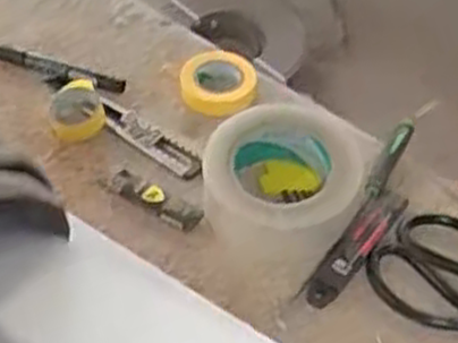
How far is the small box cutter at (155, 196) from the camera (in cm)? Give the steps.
Edges: (110, 176), (199, 224)
Real size parallel to the image plane ~ 8.1 cm
Size in pixels = sqrt((199 - 110)**2 + (224 - 176)**2) = 101 px
Focal length ~ 850 px
Distance from the camera = focal length * real size / size in pixels = 850 * 8.1 / 101 = 68.2 cm
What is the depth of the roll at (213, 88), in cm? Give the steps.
Edges: (178, 83), (258, 83)
Real size parallel to the image plane ~ 7.1 cm
Size in pixels = 258 - 178 = 80 px
Distance from the camera = focal length * real size / size in pixels = 850 * 7.1 / 80 = 75.4 cm
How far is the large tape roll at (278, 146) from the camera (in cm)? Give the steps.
Edges: (203, 166), (365, 167)
Real size parallel to the image plane ~ 12.6 cm
Size in pixels = sqrt((365 - 203)**2 + (167 - 166)**2) = 162 px
Distance from the camera = focal length * real size / size in pixels = 850 * 12.6 / 162 = 66.1 cm
